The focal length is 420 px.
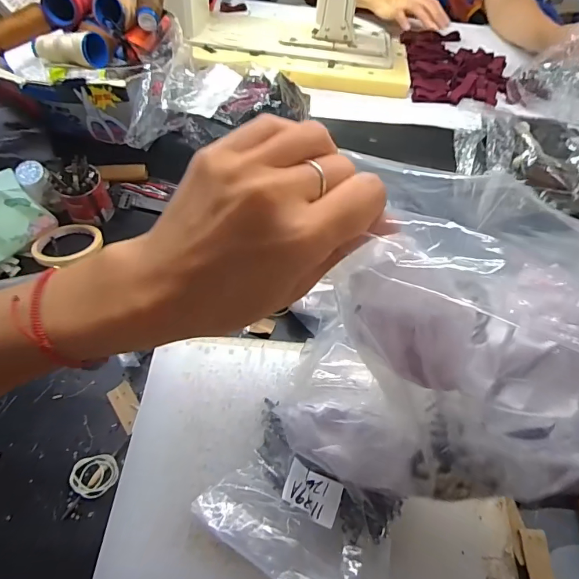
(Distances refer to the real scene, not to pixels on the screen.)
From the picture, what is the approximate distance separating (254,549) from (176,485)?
108mm

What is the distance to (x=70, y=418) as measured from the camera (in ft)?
1.651

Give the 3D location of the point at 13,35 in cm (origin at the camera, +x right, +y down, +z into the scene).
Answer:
(-39.5, -36.3, 60.4)

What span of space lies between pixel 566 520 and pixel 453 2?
1.471 meters

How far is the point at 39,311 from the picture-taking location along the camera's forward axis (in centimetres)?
18.1

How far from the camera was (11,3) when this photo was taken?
2.045 ft

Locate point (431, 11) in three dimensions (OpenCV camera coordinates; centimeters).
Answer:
(26.1, -50.9, 77.3)

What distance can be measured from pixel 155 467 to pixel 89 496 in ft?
0.298

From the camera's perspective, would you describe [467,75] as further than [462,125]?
Yes

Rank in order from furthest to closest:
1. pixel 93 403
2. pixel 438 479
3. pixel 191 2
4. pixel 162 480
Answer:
pixel 191 2 > pixel 93 403 > pixel 162 480 > pixel 438 479

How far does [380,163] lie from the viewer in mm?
203

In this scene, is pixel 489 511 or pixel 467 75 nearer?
pixel 489 511

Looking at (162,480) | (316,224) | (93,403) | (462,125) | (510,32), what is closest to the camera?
(316,224)

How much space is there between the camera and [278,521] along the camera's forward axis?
381 mm

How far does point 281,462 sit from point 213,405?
99mm

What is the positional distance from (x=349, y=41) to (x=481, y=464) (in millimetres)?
765

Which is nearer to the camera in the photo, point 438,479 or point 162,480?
point 438,479

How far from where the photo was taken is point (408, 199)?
23.6cm

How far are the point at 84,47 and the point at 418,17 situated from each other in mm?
584

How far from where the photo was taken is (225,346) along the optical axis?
0.511 m

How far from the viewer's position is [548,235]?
0.223m

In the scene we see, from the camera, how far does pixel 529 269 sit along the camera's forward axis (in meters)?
0.233

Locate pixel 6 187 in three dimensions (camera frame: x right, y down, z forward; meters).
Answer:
(-0.388, -0.139, 0.578)
